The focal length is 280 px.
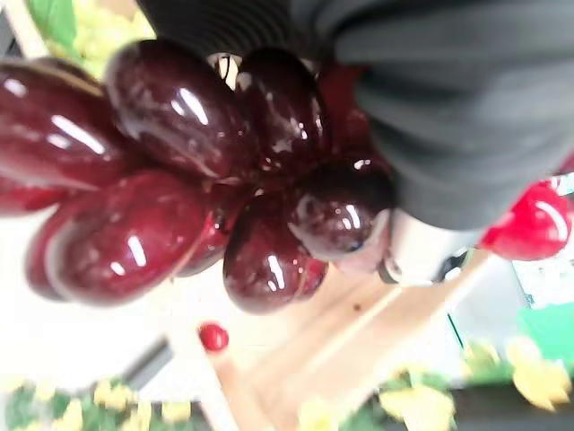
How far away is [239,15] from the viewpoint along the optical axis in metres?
0.116

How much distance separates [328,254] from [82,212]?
74 millimetres

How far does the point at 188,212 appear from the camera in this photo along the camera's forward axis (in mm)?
85

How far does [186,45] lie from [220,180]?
70 millimetres

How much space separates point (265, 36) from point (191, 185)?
0.054 metres

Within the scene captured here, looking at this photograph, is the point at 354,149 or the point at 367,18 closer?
the point at 367,18

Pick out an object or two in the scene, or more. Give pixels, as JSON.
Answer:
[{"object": "grapes", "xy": [170, 180]}]

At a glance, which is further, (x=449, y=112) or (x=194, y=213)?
(x=194, y=213)

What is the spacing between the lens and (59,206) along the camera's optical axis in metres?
0.091

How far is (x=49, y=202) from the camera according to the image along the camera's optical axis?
0.092 m

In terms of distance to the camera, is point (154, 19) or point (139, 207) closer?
point (139, 207)

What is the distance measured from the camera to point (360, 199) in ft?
0.288

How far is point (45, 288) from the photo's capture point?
10.5 cm

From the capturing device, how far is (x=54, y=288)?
0.103 metres

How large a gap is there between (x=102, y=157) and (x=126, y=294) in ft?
0.126

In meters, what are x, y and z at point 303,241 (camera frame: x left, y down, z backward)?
(-0.004, 0.003, -0.097)

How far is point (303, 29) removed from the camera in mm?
77

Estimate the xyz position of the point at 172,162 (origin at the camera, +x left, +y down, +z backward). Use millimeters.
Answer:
(36, -21, -83)
